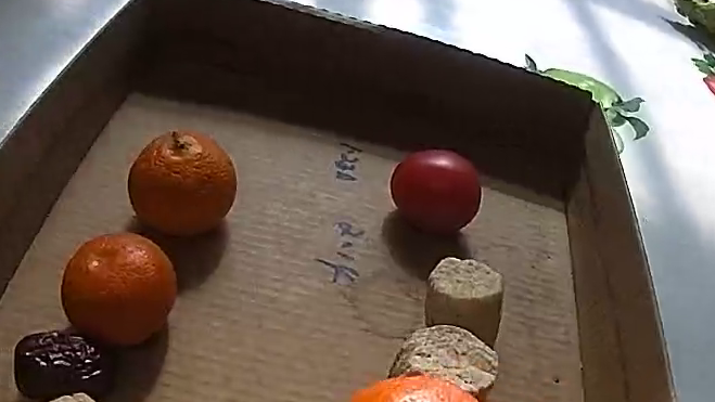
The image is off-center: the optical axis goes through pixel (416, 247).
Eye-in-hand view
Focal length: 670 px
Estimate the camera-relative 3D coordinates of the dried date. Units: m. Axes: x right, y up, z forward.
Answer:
(-0.092, -0.029, 0.154)
